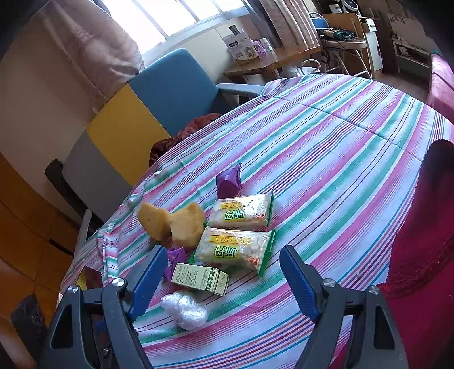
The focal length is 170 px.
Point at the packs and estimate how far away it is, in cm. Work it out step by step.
Location: (241, 211)
Endpoints: (209, 215), (272, 208)
Size in pixels = sqrt((272 - 209)**2 + (215 - 208)**2) = 63 px
Actual size ~ 9.7 cm
Distance = focal length * actual size / size in pixels = 170 * 9.7 / 63 = 26.2 cm
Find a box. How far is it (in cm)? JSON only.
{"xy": [200, 278], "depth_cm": 19.8}
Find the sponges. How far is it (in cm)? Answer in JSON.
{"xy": [187, 227], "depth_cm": 26.9}
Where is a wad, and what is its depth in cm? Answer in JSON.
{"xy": [184, 309], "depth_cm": 17.9}
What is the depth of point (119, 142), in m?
0.829
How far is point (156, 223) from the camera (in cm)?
29.4
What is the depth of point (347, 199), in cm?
18.8
